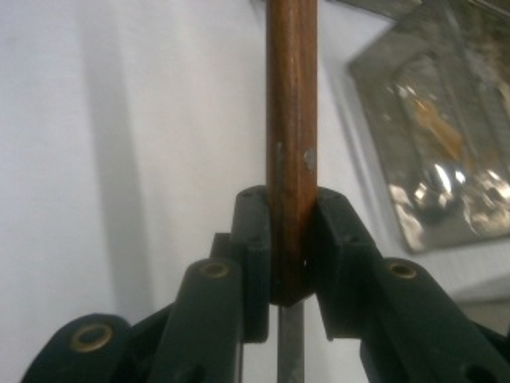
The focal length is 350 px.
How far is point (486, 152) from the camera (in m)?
0.182
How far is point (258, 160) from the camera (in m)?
0.191
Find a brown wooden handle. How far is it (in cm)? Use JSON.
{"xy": [290, 96], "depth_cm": 8.4}
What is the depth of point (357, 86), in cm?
25.2
